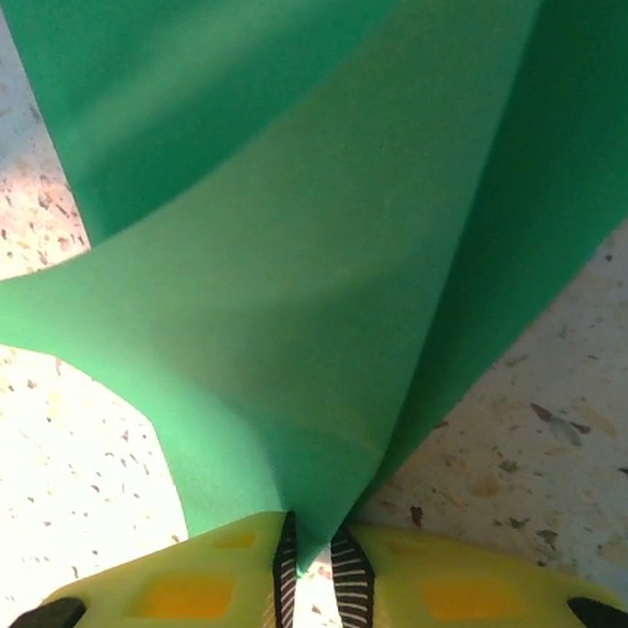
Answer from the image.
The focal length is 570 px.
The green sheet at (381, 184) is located 6 centimeters from the end effector's fingertips.
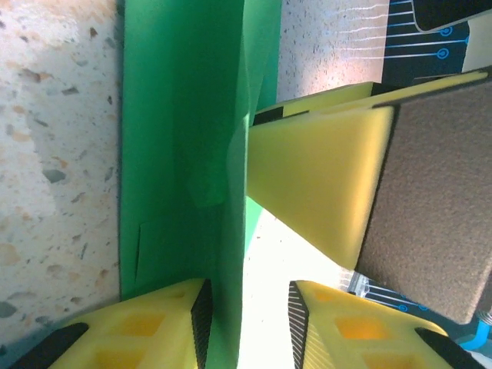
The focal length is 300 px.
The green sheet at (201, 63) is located 7 centimeters from the end effector's fingertips.
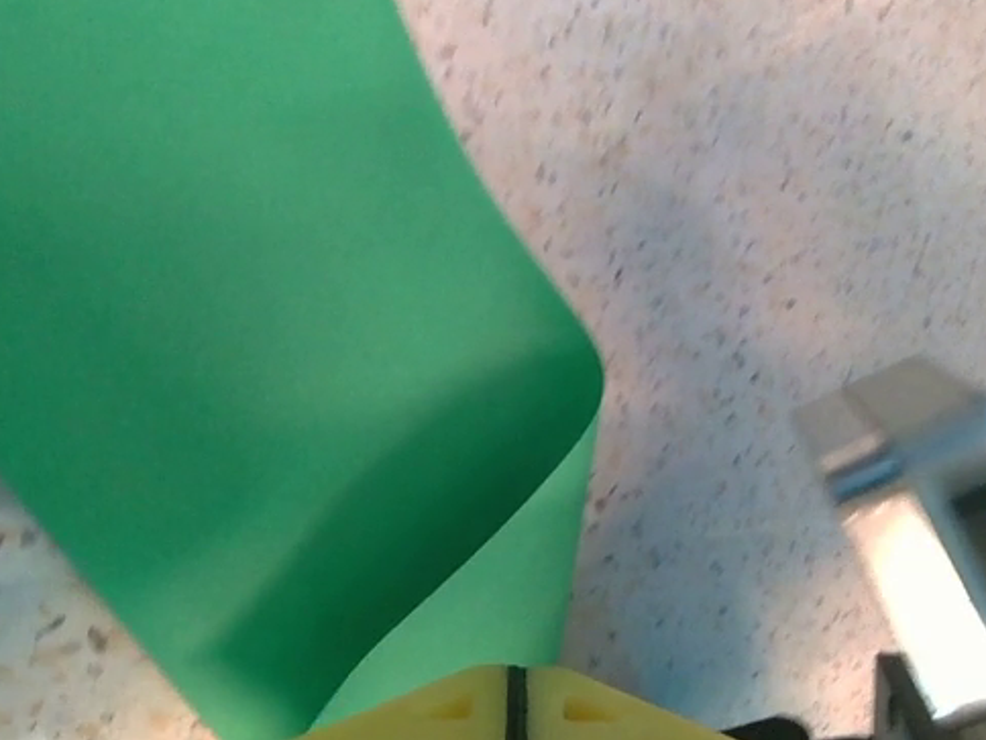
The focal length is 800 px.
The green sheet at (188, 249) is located 8 centimeters from the end effector's fingertips.
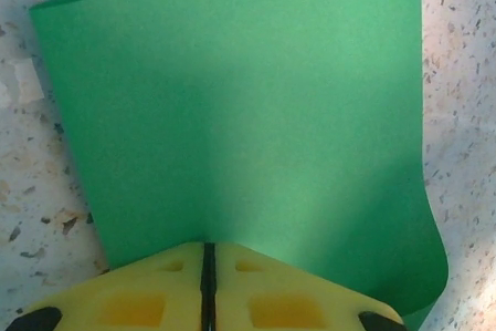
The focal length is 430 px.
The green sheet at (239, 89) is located 4 centimeters from the end effector's fingertips.
